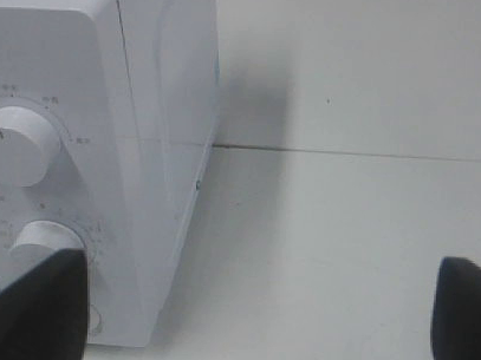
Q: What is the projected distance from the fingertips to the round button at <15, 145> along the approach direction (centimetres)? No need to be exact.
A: About 16 centimeters.
